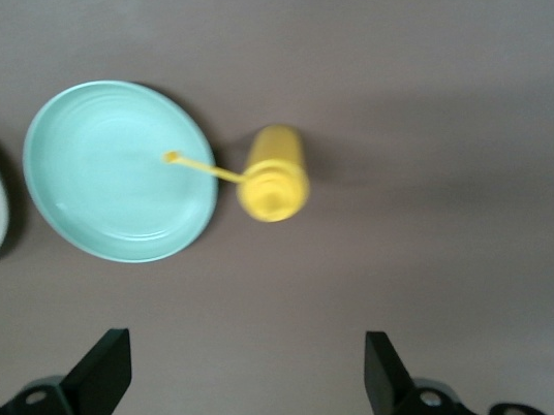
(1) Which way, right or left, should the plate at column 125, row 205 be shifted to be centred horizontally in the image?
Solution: right
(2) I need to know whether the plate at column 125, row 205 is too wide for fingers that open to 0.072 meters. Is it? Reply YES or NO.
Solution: YES
